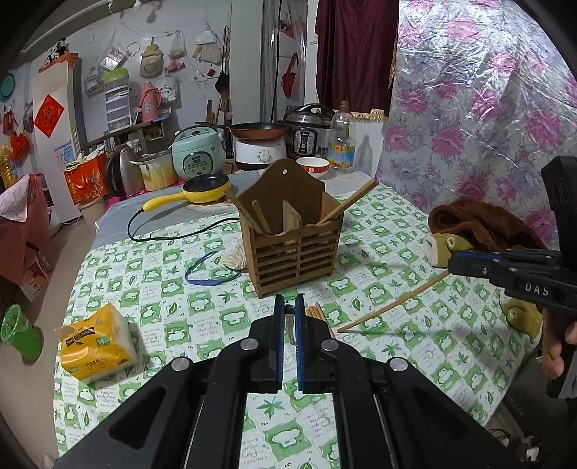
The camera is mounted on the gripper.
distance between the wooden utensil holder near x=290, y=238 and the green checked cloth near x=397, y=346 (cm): 22.7
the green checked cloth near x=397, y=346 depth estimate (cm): 27.8
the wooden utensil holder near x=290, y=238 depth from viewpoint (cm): 30.9
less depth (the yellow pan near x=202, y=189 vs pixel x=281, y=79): yellow pan near x=202, y=189
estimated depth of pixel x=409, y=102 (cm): 55.6
